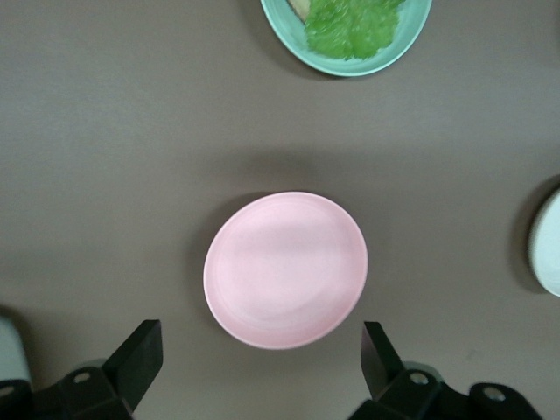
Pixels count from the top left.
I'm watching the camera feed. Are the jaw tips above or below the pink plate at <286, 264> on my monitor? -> below
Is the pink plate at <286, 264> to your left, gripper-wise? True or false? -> false
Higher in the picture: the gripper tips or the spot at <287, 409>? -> the gripper tips
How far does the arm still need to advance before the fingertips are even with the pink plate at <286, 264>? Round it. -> about 26 cm
